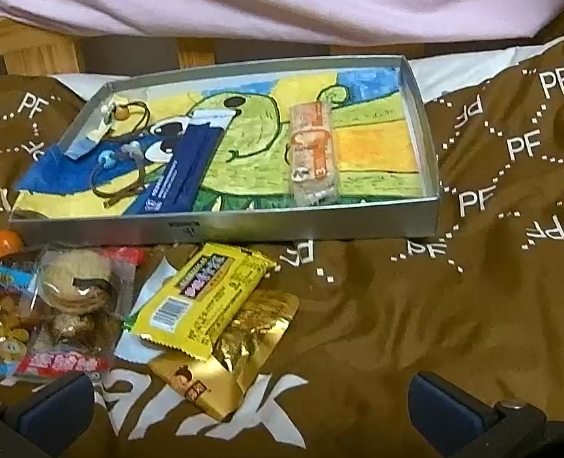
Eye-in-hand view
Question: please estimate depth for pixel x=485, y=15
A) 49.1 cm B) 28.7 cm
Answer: A)

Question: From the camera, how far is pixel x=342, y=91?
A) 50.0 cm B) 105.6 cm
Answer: A)

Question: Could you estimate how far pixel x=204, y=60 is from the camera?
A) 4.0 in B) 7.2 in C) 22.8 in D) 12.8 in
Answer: C)

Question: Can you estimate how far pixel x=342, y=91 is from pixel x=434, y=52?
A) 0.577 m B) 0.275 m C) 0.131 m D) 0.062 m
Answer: C)

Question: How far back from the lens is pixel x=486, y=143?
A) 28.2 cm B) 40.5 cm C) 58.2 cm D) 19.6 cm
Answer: B)

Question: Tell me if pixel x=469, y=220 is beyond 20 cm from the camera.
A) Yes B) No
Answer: A)

